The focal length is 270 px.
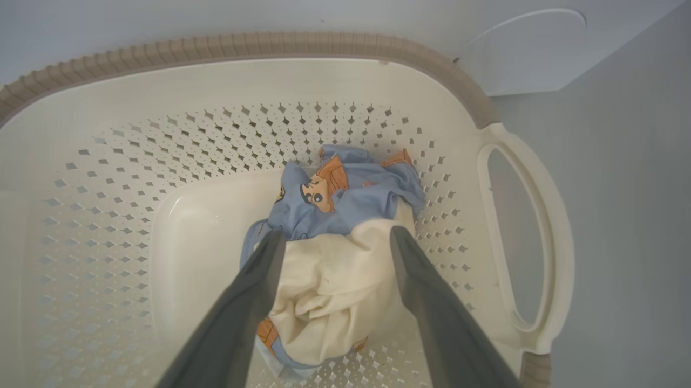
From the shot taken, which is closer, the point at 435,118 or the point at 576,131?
the point at 435,118

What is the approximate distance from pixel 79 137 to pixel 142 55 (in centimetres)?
7.8

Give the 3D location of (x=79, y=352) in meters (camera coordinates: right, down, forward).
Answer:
(-0.181, 0.114, 0.171)

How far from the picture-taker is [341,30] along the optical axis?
0.149 m

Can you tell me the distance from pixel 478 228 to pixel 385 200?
0.053 m

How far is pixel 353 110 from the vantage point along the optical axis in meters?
0.178

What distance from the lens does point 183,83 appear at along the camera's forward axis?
0.493ft

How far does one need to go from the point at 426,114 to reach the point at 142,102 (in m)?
0.170

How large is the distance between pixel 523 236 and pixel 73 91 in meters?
0.380

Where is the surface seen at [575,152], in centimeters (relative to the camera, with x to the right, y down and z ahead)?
(27.1, -4.1, 30.0)

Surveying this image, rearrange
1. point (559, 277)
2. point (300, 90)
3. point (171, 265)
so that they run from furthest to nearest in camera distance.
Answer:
point (171, 265), point (300, 90), point (559, 277)

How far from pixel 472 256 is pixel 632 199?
0.995ft

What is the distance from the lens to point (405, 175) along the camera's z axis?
7.24 inches

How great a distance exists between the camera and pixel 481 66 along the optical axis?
21.2 cm

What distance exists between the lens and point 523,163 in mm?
110

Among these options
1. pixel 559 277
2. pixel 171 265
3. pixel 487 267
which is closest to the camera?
pixel 559 277

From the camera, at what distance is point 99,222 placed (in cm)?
20.4

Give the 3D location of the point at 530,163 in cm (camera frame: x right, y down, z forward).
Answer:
(7.7, -1.0, 10.8)

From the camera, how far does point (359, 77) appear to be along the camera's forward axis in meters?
0.155

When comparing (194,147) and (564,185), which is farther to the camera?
(564,185)

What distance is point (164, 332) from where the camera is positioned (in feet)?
0.776

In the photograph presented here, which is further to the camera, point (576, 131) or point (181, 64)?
point (576, 131)

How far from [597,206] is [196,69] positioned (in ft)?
1.318
